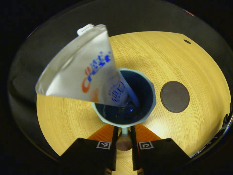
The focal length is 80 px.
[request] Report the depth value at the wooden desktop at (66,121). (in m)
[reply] Roughly 0.232 metres.
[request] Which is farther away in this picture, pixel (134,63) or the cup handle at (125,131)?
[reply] I'd go with pixel (134,63).
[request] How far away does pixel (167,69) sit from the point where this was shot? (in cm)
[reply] Maybe 23.9 centimetres.
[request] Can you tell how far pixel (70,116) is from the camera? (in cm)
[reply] Estimated at 23.9 centimetres.
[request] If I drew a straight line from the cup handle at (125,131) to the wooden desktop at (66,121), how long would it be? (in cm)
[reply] About 26.7 centimetres apart.
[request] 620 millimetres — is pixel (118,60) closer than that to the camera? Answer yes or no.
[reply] yes
